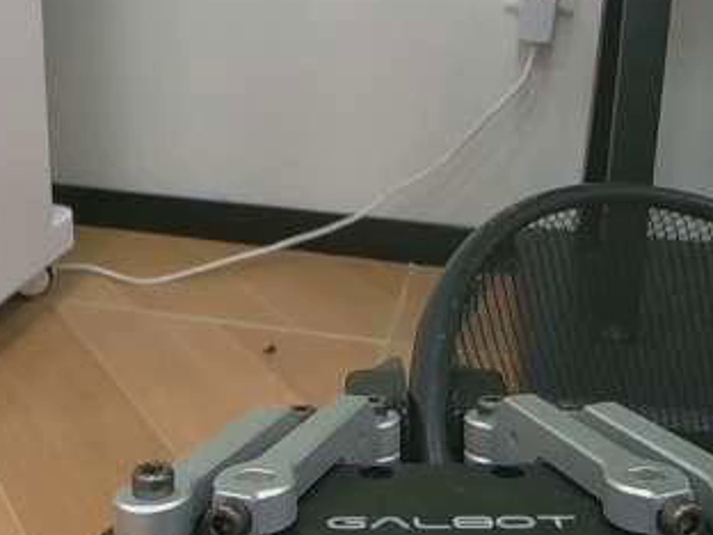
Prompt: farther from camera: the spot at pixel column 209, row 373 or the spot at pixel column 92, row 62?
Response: the spot at pixel column 92, row 62

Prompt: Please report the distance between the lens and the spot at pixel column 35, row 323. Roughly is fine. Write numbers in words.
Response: forty inches

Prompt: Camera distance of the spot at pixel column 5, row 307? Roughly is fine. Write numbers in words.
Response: forty-two inches

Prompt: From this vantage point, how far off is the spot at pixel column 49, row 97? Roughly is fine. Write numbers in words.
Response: forty-nine inches

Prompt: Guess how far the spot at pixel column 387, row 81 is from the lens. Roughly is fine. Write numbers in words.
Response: forty-five inches

